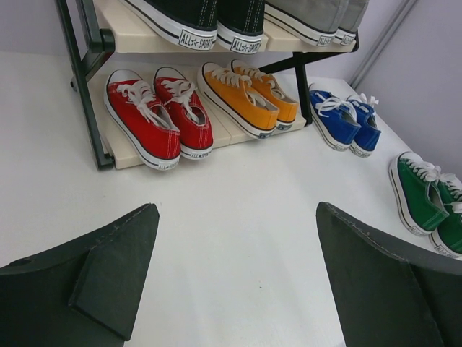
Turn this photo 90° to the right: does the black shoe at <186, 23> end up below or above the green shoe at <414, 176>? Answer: above
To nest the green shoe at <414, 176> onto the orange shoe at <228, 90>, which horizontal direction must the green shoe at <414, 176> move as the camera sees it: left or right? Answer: left
